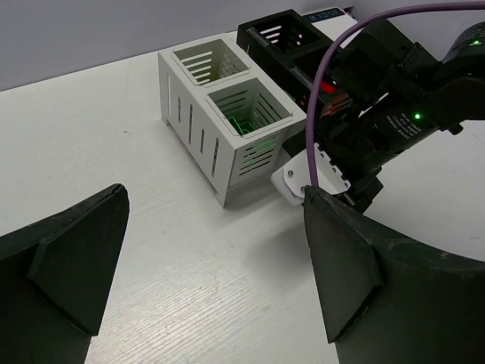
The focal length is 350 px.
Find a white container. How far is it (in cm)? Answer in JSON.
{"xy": [217, 127], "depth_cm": 39.3}
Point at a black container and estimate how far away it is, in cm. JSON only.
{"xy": [291, 36], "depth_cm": 55.6}
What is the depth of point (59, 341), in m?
0.090
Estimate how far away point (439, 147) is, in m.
0.584
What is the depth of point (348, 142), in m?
0.348
